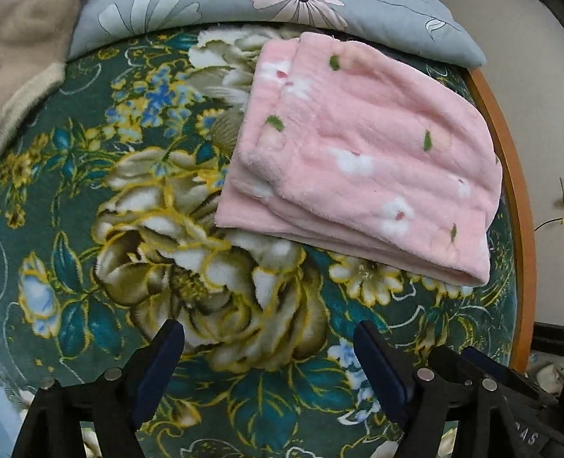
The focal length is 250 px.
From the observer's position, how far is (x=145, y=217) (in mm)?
198

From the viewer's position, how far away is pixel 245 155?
0.152 metres

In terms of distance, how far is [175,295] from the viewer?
0.641 feet

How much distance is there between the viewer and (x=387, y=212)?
0.181 metres

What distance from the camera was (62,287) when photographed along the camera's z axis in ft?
0.538

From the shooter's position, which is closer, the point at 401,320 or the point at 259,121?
the point at 259,121

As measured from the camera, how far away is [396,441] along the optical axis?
215 millimetres

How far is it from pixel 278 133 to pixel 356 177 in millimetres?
63

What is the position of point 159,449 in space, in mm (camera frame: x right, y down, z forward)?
(-125, 226, 160)

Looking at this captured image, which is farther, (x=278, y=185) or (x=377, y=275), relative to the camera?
(x=377, y=275)

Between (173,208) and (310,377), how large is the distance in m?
0.206

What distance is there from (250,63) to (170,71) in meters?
0.092

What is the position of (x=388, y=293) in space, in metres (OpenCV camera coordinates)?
(0.116, 0.066, 0.248)

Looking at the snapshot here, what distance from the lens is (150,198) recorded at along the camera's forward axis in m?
0.201

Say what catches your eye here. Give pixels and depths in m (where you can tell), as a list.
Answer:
- grey-blue floral pillow (268, 8)
- pink fleece garment (357, 155): 0.177 m
- green floral blanket (170, 261): 0.199 m

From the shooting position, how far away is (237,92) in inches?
9.36

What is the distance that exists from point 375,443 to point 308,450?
0.096m

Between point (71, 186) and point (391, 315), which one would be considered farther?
point (391, 315)
